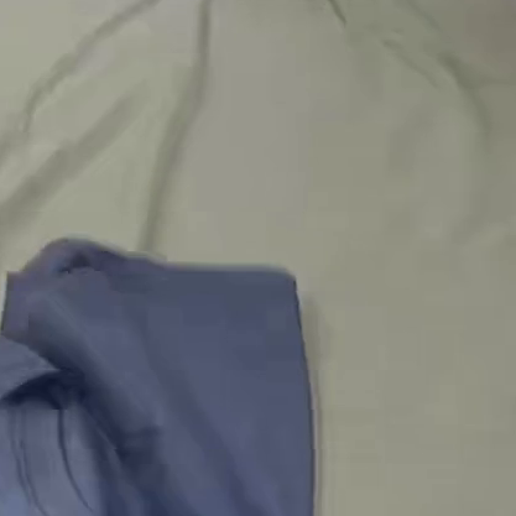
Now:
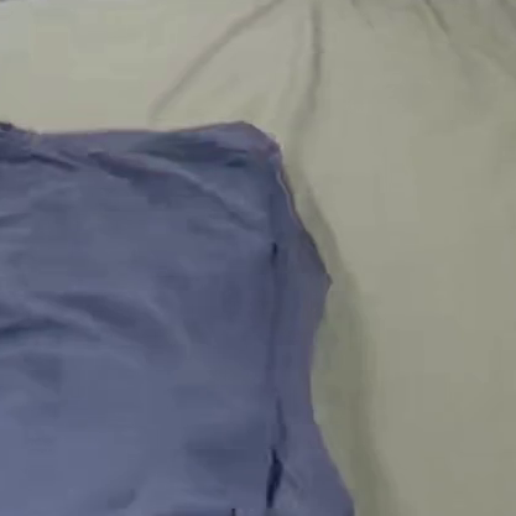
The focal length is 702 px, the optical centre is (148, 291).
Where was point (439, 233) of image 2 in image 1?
[332, 236]
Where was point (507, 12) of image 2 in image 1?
[409, 3]
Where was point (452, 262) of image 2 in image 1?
[346, 269]
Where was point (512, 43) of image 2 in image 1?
[414, 34]
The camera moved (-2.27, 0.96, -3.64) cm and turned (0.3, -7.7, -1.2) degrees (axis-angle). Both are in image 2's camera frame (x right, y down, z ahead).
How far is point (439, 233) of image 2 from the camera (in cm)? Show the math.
In image 1: (332, 236)
Lens distortion: too large to triangulate
Depth by eye ≈ 40.5 cm
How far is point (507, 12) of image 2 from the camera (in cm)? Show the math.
In image 1: (409, 3)
Lens distortion: too large to triangulate
Depth by eye ≈ 77.6 cm
